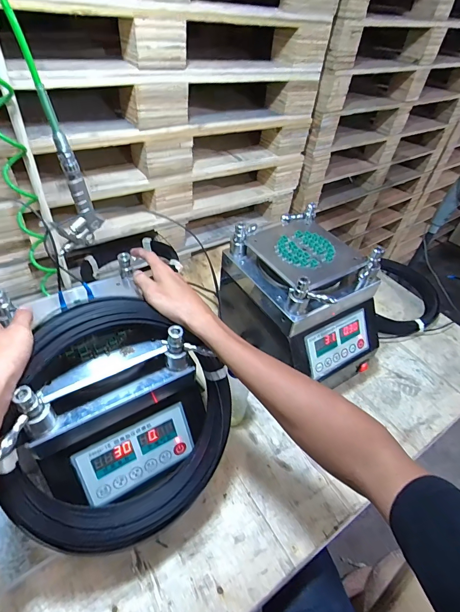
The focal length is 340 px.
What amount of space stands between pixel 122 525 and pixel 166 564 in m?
0.141

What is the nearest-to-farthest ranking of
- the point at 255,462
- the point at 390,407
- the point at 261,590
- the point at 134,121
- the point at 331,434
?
the point at 331,434
the point at 261,590
the point at 255,462
the point at 390,407
the point at 134,121

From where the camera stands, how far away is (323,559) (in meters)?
0.609

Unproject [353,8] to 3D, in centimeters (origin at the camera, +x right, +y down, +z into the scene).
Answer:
(33.6, -80.8, 91.1)

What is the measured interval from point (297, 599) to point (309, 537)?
0.117 m

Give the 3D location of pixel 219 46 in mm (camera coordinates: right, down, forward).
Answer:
(-42, -1075, 1388)

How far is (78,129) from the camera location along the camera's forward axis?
0.780 m

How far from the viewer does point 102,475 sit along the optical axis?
439mm

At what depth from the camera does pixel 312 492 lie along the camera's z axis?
579mm

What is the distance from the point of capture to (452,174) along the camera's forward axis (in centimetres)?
178.5

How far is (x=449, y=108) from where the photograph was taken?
1.519m

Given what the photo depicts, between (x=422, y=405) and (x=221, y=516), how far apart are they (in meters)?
0.483

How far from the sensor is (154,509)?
1.435 feet

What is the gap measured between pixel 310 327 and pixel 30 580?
1.820 feet

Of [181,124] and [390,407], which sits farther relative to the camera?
[181,124]

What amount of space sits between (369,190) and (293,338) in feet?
4.036

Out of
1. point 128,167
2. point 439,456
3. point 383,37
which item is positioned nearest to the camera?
point 128,167

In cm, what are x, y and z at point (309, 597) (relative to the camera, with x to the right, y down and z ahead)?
(13.1, 48.1, 55.5)

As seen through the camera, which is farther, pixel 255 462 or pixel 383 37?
pixel 383 37

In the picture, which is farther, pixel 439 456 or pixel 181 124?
pixel 439 456

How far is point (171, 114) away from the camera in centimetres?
83.8

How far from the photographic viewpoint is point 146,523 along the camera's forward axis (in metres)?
0.429

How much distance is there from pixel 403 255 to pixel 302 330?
219.5 centimetres
